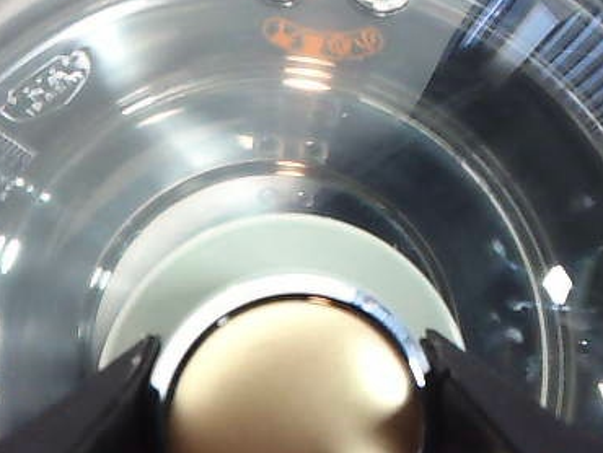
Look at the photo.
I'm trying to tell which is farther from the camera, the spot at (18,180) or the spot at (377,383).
spot at (18,180)
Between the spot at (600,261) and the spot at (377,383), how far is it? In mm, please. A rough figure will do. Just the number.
114
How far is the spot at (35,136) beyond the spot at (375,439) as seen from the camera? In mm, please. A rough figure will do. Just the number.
81
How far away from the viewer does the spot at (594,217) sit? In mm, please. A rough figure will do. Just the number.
189
